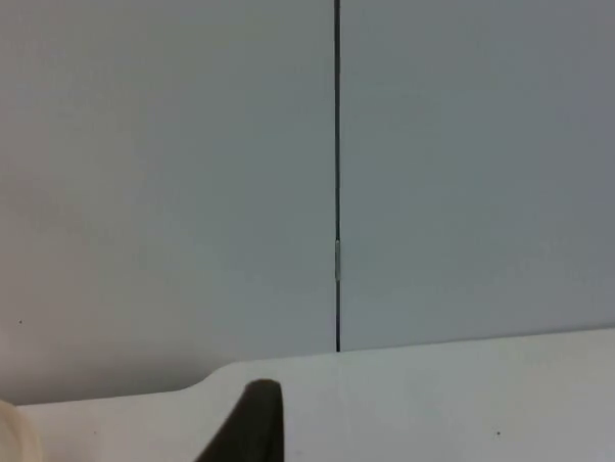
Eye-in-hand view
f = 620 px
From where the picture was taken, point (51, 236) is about 51.7 cm away.
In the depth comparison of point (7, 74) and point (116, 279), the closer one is point (7, 74).
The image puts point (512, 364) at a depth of 62.8 cm.
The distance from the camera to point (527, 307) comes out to 63.5 cm.
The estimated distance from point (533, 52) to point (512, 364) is 31.6 cm.
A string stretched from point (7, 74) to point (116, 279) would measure 19.6 cm.
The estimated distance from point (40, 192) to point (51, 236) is 4.4 cm.
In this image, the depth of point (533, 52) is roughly 46.0 cm.
